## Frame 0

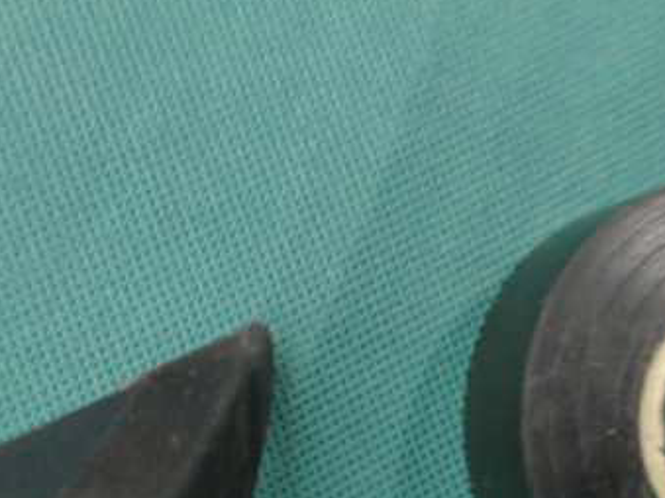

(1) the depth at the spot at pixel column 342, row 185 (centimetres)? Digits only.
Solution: 18.2
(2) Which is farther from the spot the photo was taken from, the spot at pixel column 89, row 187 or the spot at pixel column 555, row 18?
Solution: spot at pixel column 555, row 18
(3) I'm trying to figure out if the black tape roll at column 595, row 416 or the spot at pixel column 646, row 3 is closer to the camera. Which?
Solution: black tape roll at column 595, row 416
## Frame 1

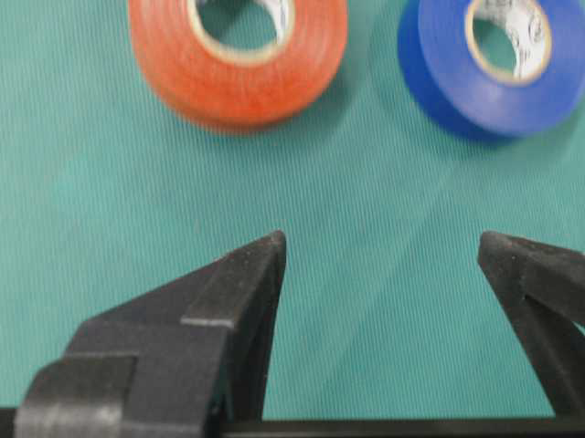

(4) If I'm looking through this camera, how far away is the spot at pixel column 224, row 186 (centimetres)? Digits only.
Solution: 21.0
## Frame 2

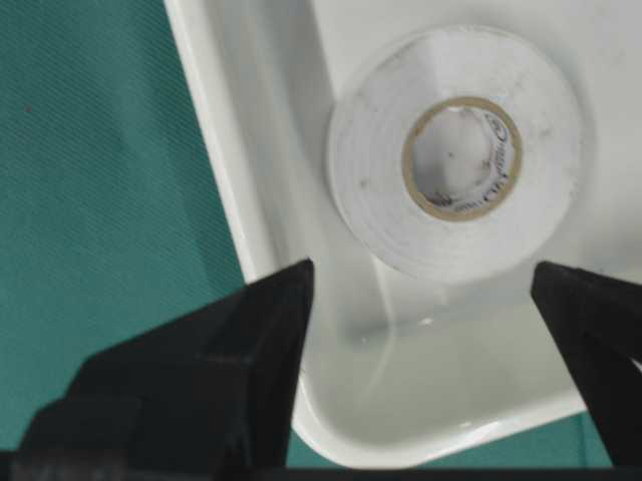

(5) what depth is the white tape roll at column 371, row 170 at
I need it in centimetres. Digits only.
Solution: 18.9
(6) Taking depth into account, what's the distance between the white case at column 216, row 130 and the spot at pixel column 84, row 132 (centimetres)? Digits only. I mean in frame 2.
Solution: 5.6
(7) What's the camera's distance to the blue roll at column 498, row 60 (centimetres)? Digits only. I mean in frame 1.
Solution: 24.2
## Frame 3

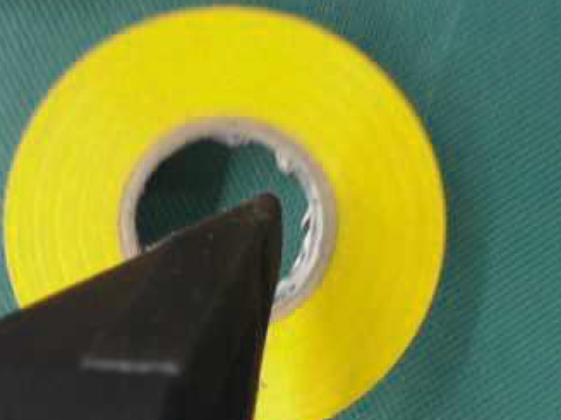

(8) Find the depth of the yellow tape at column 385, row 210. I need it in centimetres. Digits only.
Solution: 18.8
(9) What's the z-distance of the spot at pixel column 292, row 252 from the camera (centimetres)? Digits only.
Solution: 20.3
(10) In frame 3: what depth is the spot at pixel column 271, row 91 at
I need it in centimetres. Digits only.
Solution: 18.7
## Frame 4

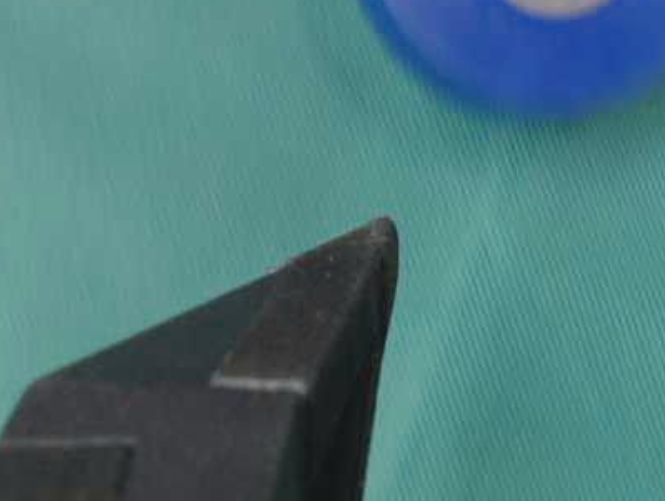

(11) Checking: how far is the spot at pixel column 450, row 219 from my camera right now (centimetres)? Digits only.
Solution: 22.1
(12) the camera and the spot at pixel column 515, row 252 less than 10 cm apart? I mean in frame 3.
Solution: No
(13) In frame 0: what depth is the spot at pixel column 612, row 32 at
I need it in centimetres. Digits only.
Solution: 20.1
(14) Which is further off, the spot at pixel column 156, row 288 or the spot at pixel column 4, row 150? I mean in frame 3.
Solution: spot at pixel column 4, row 150
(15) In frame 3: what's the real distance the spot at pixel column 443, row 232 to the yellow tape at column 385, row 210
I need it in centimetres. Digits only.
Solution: 1.1
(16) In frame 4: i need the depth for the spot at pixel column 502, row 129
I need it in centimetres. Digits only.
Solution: 22.4
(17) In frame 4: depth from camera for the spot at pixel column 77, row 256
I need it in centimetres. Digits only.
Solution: 21.1
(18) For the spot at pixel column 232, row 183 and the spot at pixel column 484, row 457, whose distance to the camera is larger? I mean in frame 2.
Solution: spot at pixel column 484, row 457
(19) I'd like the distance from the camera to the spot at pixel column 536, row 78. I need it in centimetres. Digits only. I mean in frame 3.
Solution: 20.9
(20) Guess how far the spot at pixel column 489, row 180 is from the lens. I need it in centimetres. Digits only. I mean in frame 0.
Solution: 19.0
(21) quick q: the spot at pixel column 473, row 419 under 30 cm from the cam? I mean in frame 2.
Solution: Yes
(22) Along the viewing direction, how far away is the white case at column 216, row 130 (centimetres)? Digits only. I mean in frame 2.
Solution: 15.9
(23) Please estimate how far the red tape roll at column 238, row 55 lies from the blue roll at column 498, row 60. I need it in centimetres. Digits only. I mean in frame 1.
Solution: 11.2
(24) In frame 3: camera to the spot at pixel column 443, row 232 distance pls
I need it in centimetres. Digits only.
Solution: 18.8
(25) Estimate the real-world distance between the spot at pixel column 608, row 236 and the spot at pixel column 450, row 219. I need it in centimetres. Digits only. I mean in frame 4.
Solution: 3.4
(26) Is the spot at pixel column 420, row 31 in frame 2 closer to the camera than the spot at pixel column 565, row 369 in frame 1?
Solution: No
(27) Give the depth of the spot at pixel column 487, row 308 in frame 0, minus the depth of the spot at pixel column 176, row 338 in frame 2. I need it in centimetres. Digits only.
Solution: 9.1
